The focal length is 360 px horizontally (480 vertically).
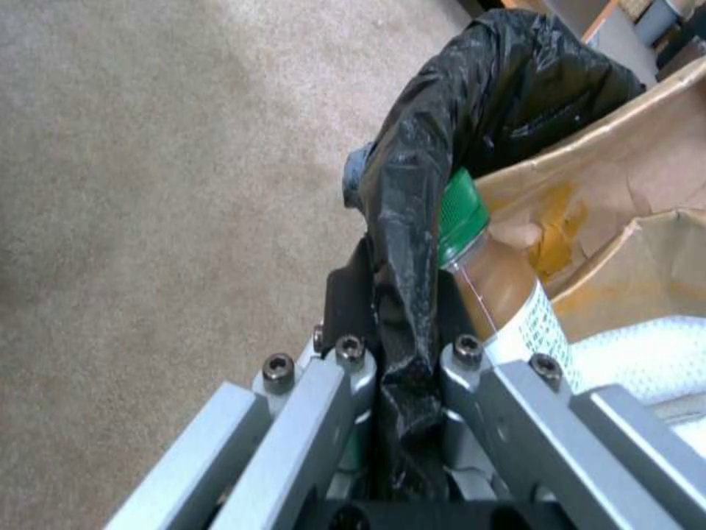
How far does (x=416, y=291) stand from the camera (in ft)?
0.30

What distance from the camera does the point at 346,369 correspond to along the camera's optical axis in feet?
0.30

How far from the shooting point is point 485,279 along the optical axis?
0.12 metres

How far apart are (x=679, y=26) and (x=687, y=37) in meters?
0.22

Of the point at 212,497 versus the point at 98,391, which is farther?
the point at 98,391

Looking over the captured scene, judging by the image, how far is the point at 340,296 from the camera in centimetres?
11.1

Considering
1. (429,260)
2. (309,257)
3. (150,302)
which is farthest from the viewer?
(309,257)

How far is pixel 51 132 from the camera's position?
0.47m

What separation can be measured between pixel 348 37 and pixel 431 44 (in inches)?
12.94

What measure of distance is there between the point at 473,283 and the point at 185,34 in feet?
2.29

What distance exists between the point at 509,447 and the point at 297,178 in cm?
58.7

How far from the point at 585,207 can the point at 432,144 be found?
83mm

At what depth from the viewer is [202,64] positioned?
2.079ft

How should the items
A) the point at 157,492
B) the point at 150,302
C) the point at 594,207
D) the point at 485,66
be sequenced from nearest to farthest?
the point at 157,492, the point at 485,66, the point at 594,207, the point at 150,302

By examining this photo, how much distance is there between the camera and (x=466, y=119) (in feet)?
0.41

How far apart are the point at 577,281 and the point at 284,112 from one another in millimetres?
616

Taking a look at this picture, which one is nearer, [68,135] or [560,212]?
[560,212]

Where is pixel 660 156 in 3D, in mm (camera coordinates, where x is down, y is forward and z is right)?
(-30, 136, 118)

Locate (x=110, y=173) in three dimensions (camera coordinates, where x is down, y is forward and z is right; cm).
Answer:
(-9.0, 48.1, -32.4)

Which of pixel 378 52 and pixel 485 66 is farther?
pixel 378 52

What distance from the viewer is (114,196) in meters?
0.47

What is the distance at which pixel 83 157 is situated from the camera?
473mm

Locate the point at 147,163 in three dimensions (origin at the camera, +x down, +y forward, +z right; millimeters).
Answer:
(-106, 512, -292)
